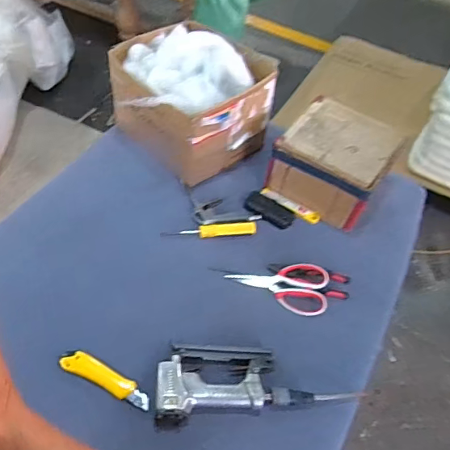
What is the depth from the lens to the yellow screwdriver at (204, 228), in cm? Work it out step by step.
Edge pixels: (162, 234), (257, 226)
True size across the view: about 19.7 cm
Apparent size = sqrt((257 - 162)^2 + (234 - 226)^2) = 95 px
Focal length: about 450 px
Depth = focal length * true size / apparent size = 450 * 19.7 / 95 = 93.3 cm
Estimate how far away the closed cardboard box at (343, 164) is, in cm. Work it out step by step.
Edge pixels: (356, 110), (306, 210)
True size across the view: about 24.1 cm
Apparent size = sqrt((356 - 306)^2 + (210 - 110)^2) = 112 px
Depth = focal length * true size / apparent size = 450 * 24.1 / 112 = 96.8 cm
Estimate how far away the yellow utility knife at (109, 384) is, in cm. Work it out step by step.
Edge pixels: (61, 356), (149, 402)
True size across the view: about 16.5 cm
Apparent size = sqrt((149 - 61)^2 + (402 - 356)^2) = 99 px
Depth = focal length * true size / apparent size = 450 * 16.5 / 99 = 75.0 cm
